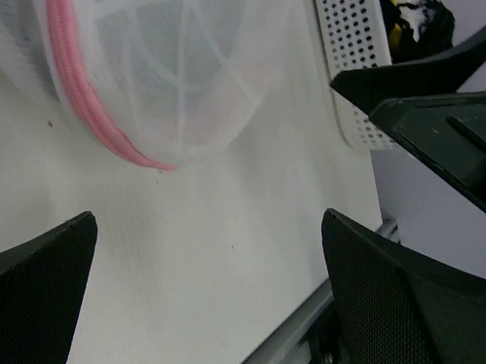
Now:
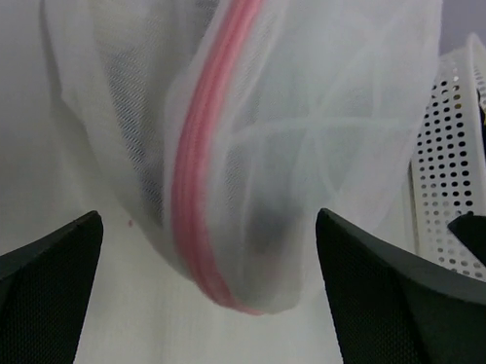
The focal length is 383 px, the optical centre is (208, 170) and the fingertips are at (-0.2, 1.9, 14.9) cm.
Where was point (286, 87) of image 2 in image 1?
out of view
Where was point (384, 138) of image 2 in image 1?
[264, 1]
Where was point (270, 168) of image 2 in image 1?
[151, 38]
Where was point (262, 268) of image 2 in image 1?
[164, 126]
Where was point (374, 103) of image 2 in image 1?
out of view
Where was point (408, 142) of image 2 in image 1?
[288, 3]
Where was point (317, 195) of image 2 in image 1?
[208, 62]
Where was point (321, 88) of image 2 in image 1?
out of view
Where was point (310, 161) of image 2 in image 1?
[193, 30]
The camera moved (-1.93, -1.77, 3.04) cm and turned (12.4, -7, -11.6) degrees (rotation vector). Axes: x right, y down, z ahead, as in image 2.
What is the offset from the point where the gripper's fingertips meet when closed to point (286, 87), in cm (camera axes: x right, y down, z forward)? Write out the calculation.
Match in image 1: out of view, so can't triangulate
Depth: about 13.4 cm
Right of the camera = (x - centre x) * depth / focal length = (286 - 208) * 13.4 / 383 = 2.7 cm
Down from the camera = (y - centre y) * depth / focal length = (87 - 170) * 13.4 / 383 = -2.9 cm
From the fingertips = (right, down, depth) - fingertips = (2.7, -2.9, 13.4) - (-0.2, 1.9, 14.9) = (2.9, -4.8, -1.5) cm
Is that point where the fingertips would close? no
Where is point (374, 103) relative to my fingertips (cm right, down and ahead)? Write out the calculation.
Match in image 1: out of view, so can't triangulate
Depth: about 17.4 cm
Right of the camera = (x - centre x) * depth / focal length = (374 - 208) * 17.4 / 383 = 7.5 cm
Down from the camera = (y - centre y) * depth / focal length = (103 - 170) * 17.4 / 383 = -3.0 cm
From the fingertips = (right, down, depth) - fingertips = (7.5, -3.0, 17.4) - (-0.2, 1.9, 14.9) = (7.7, -4.9, 2.5) cm
Is that point where the fingertips would close? no
